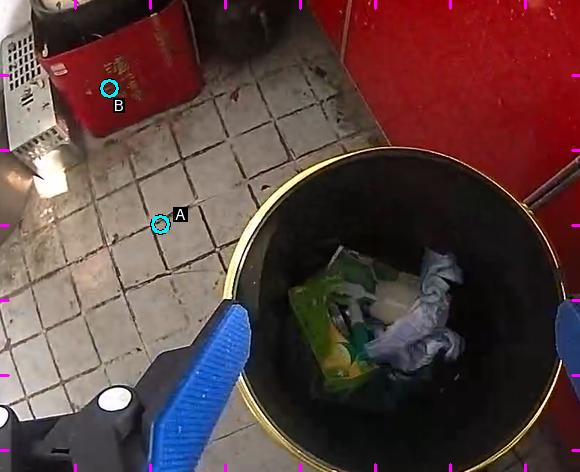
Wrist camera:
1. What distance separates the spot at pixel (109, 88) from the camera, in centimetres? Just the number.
78.0
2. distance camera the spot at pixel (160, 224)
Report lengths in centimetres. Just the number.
86.3
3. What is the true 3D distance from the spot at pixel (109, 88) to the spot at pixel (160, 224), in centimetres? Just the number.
26.8
